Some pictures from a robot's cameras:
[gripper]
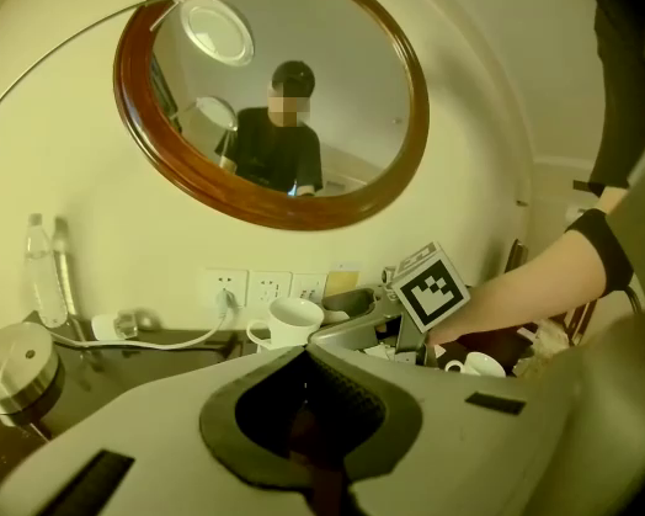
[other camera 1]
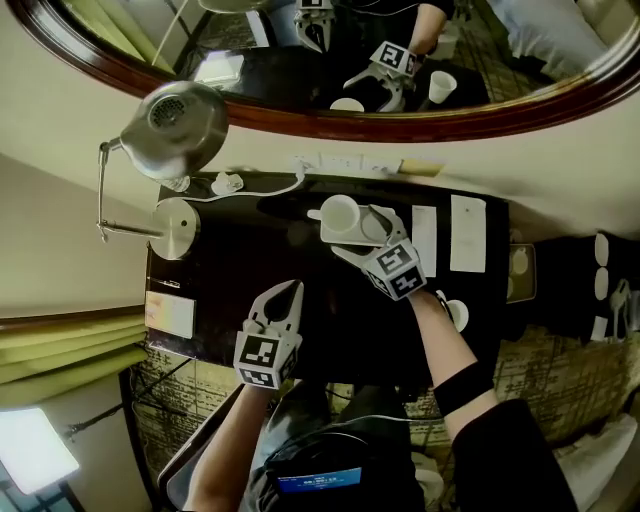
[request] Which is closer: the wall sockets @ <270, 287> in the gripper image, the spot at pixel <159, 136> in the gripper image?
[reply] The spot at pixel <159, 136> in the gripper image is closer.
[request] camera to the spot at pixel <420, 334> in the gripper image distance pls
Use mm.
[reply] Its depth is about 197mm.
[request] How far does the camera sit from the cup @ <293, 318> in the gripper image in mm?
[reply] Roughly 307mm from the viewpoint.
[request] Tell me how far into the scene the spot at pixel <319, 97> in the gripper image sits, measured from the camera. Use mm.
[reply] 323mm, roughly.
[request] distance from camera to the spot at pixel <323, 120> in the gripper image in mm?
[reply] About 343mm from the camera.
